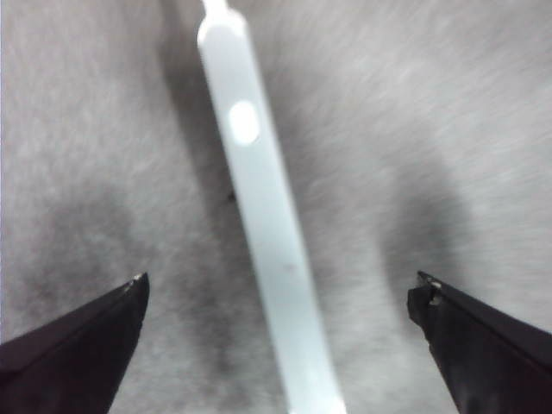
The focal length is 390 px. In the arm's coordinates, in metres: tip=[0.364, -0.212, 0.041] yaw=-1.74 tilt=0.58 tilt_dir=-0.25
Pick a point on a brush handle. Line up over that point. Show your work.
Brush handle: at (263, 224)
Spot straight below the gripper: (279, 288)
Gap right in the picture ≈ -0.006 m
Gap up in the picture ≈ 0.025 m
Picture right, in the arm's axes = (cos(yaw), sin(yaw)) = (cos(-1.74), sin(-1.74)) = (-0.168, -0.986)
Picture up, in the arm's axes = (-sin(yaw), cos(yaw)) = (0.986, -0.168)
Move = gap right × picture right + gap up × picture up = -0.006 × (-0.168, -0.986) + 0.025 × (0.986, -0.168) = (0.026, 0.002) m
New position = tip + move = (0.364, -0.212) + (0.026, 0.002) = (0.390, -0.210) m
Length of the move = √(0.026² + 0.002²) = 0.026 m
Lined up before the move (within 0.02 m)? 0.026 ≥ 0.02, so no
